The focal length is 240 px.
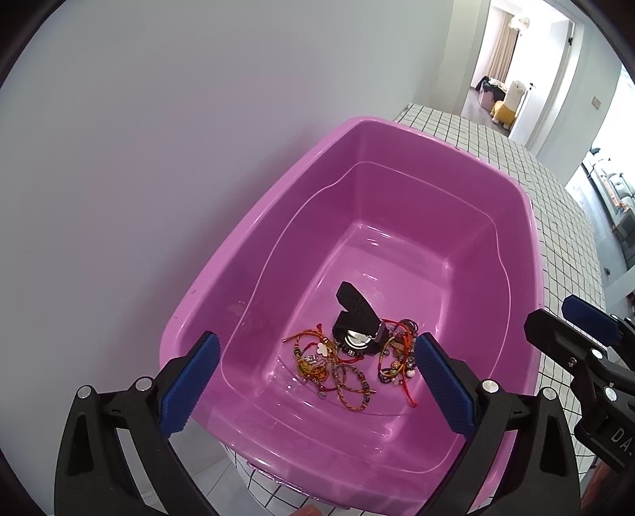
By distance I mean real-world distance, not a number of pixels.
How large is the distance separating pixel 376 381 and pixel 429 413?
8.2 centimetres

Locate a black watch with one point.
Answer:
(357, 325)

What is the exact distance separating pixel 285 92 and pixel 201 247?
16.6 cm

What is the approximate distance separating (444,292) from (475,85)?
17.168 feet

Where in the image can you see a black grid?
(556, 206)

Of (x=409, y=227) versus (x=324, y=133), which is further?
(x=409, y=227)

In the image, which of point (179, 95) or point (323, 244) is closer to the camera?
point (179, 95)

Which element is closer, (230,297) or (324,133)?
(230,297)

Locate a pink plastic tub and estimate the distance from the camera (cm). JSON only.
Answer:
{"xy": [277, 190], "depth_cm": 18.8}

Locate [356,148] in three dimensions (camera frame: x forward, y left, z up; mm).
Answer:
(284, -50, 151)

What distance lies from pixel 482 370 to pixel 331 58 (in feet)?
1.216

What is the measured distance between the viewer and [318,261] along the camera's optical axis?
332 millimetres

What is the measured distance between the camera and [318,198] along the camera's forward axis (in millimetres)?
253

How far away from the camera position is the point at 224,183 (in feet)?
0.618

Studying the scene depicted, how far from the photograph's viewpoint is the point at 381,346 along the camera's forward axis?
280 millimetres

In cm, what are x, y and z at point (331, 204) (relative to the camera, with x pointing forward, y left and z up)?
(29.1, -1.7, 7.5)

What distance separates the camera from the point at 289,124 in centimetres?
22.3

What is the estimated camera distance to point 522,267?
0.172 meters

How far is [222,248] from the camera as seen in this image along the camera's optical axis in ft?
0.521

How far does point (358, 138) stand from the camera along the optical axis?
0.273m
